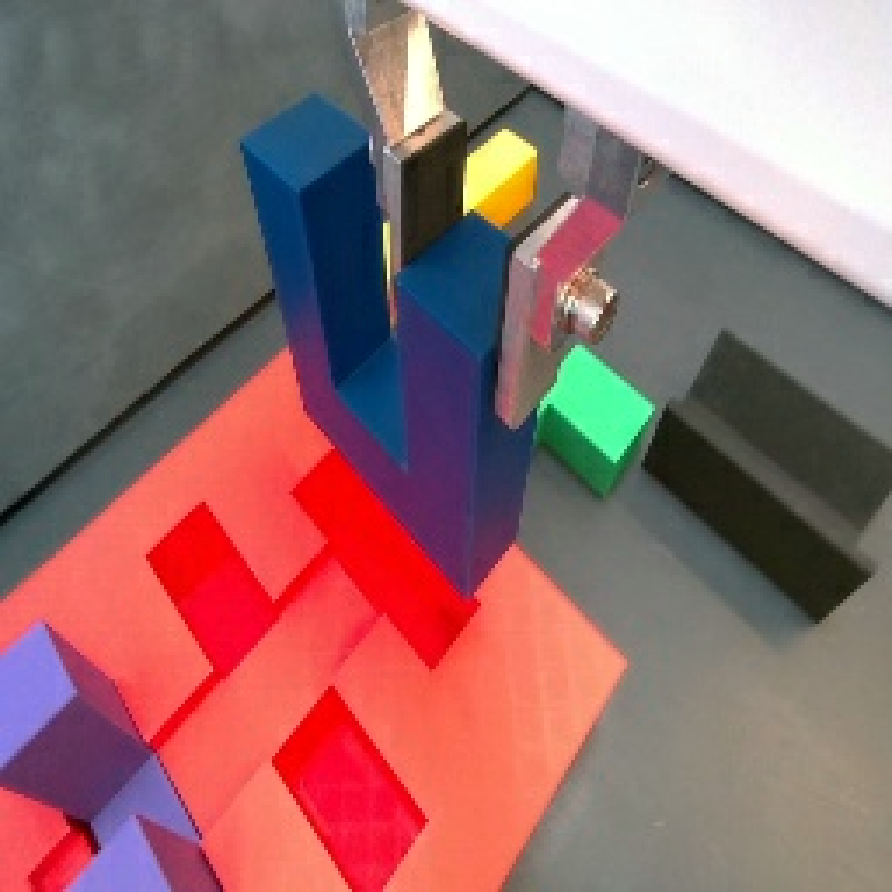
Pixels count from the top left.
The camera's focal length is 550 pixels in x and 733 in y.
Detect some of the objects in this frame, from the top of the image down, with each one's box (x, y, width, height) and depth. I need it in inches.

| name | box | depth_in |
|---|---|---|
| yellow block | [463, 129, 74, 97] | 17.2 |
| black L-shaped block | [645, 331, 247, 289] | 13.6 |
| green block | [537, 345, 118, 150] | 13.2 |
| red board | [0, 355, 624, 537] | 11.8 |
| purple block | [0, 624, 150, 198] | 7.6 |
| purple block | [91, 756, 108, 91] | 9.1 |

